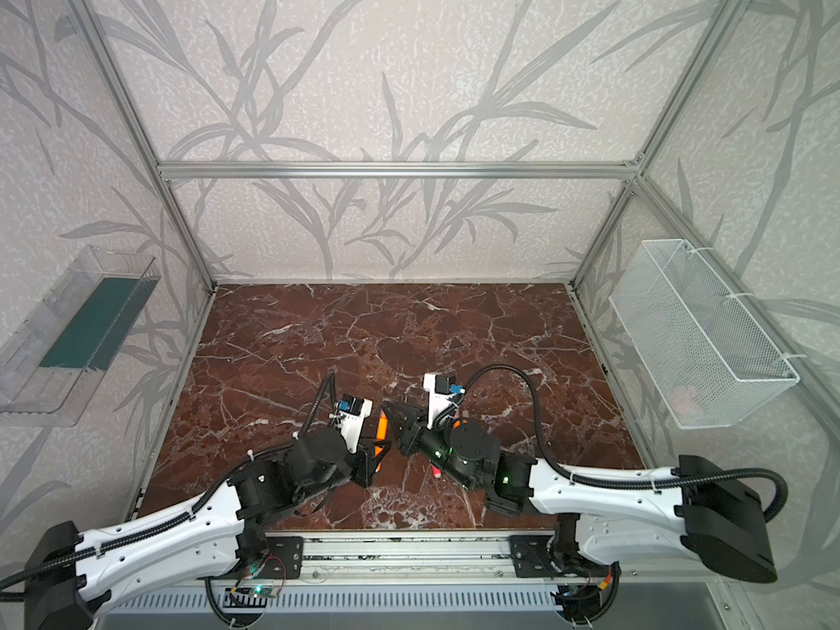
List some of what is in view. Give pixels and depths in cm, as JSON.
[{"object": "white wire mesh basket", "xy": [702, 370], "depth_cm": 78.5}, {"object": "aluminium base rail", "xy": [476, 557], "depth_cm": 76.7}]
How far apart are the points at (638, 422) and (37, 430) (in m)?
1.29
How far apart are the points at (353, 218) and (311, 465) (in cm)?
74.4
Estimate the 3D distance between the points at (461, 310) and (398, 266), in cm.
24.5
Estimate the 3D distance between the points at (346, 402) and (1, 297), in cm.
55.4
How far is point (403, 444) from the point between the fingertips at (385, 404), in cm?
9.5
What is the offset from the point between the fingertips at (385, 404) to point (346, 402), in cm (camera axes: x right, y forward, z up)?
-6.7, -7.0, 2.0
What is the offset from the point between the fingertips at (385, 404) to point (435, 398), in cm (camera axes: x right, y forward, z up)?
8.2, -7.2, 2.6
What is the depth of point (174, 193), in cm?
101.3
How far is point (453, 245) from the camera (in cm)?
118.2
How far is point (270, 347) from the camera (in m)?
1.08
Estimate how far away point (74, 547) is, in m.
0.44
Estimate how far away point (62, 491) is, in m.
0.71
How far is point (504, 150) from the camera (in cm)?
95.6
